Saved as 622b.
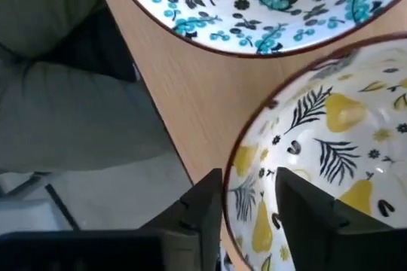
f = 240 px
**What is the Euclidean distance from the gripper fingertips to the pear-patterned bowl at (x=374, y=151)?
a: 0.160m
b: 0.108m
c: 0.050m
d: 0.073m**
d

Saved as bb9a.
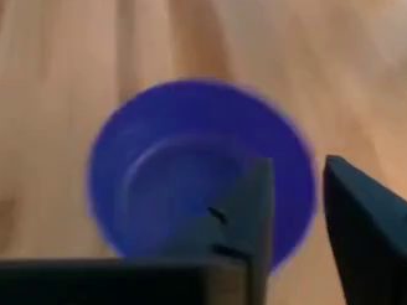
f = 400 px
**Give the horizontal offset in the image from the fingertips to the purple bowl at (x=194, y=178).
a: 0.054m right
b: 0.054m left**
b

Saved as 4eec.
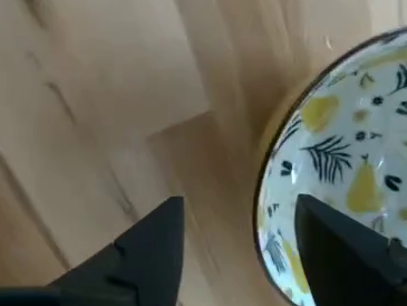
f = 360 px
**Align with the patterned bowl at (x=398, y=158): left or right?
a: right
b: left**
a

